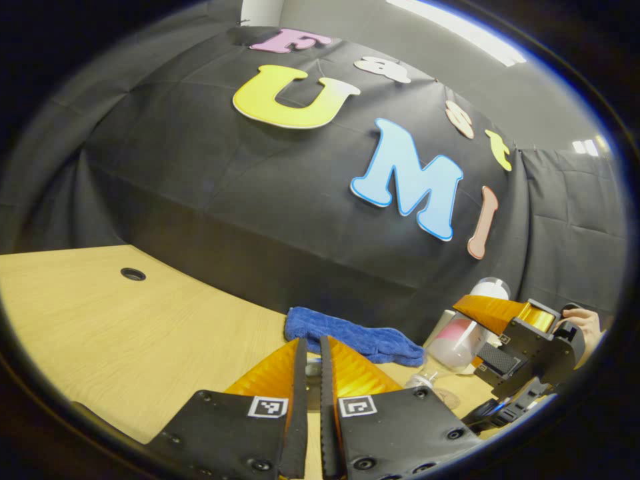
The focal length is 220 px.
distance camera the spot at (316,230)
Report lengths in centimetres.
53 cm from the camera.
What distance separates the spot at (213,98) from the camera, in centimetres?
I'd estimate 44 cm.
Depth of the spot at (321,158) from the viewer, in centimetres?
It's 54 cm away.
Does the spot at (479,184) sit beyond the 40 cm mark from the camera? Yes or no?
Yes
